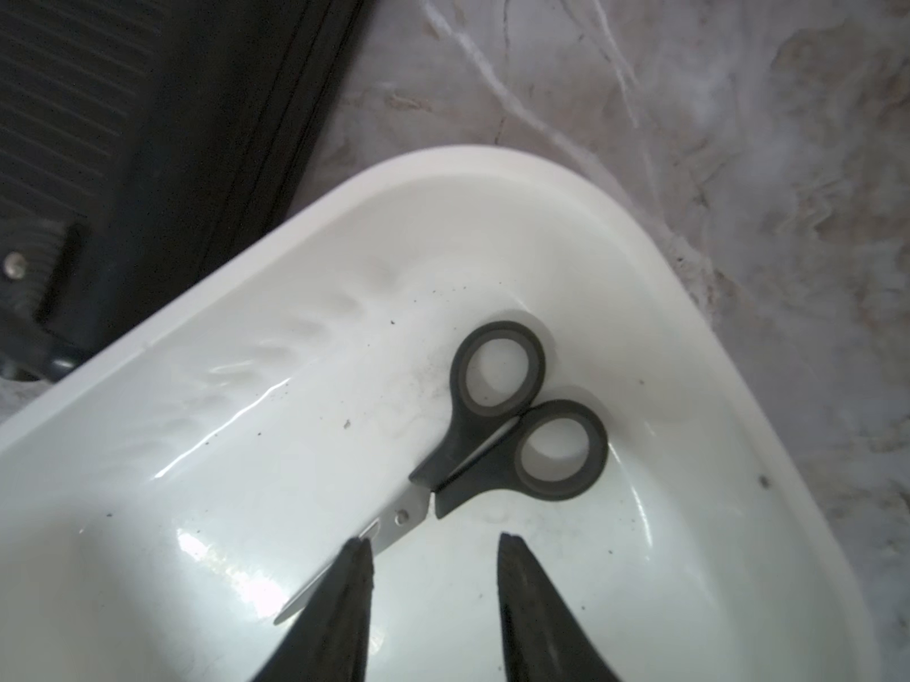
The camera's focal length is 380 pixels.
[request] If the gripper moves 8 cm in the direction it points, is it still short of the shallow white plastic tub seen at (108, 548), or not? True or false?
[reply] false
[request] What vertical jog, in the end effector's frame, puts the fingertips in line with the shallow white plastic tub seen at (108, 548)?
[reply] 5.5 cm down
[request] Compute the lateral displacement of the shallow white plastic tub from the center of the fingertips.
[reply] 13.6 cm to the left
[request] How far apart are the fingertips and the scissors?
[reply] 4.7 cm
